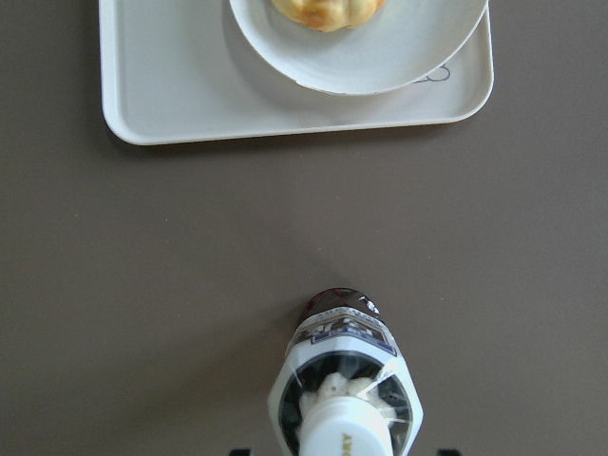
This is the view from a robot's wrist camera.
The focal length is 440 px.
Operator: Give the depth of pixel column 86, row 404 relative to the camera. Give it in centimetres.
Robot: ~36.0cm
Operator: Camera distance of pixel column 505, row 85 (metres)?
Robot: ~0.342m
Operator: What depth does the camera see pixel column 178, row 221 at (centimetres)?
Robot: ~35.9cm
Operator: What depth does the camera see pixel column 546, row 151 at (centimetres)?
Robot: ~33.8cm
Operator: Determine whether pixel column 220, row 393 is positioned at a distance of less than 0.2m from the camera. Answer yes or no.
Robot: No
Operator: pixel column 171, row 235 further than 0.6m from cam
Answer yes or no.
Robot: No
